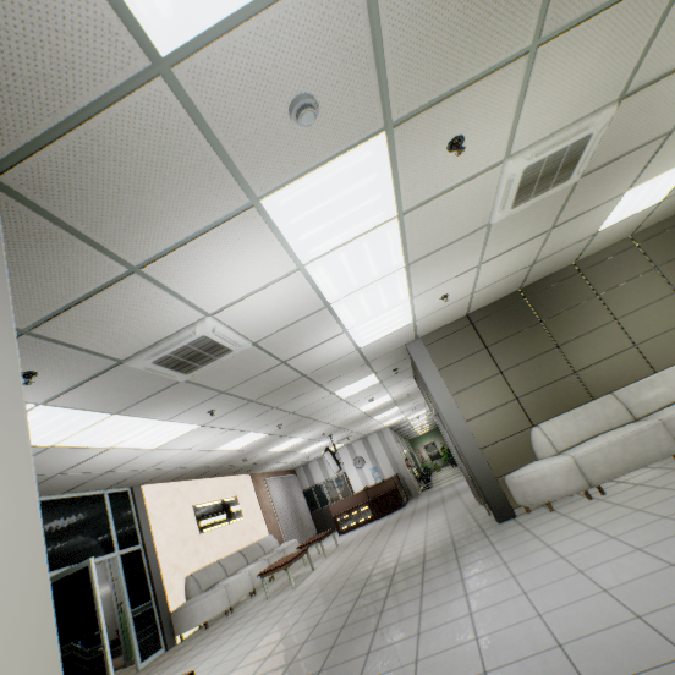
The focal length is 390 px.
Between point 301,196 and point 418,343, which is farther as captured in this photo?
point 418,343

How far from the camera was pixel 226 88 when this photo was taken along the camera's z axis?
1.97 meters

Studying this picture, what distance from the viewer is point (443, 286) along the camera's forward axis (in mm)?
5505

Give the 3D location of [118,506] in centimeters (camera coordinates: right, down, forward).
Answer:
(-466, 359, 803)

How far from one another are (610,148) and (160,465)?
344 inches

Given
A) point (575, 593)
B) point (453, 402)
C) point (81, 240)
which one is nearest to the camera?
point (81, 240)

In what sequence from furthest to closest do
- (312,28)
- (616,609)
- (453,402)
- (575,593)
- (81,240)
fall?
(453,402) → (575,593) → (616,609) → (81,240) → (312,28)

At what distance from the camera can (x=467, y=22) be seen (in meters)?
2.21

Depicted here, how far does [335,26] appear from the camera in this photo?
1933mm

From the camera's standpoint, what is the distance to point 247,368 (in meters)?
5.25

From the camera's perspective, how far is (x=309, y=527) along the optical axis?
16878mm

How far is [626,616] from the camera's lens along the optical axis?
244 centimetres

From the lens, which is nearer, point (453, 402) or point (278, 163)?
point (278, 163)

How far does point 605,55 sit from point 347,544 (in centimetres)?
1181

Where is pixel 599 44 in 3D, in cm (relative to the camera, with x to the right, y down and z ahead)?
(176, -197, 276)

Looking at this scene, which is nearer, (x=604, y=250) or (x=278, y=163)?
(x=278, y=163)

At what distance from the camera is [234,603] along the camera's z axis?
8.53 metres

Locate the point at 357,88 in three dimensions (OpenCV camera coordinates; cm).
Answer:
(11, -141, 227)

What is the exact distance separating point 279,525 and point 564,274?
41.7ft

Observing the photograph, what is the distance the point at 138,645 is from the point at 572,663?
312 inches

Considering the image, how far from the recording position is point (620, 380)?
250 inches

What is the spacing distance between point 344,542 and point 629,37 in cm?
1292

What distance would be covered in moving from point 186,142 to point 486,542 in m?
5.87
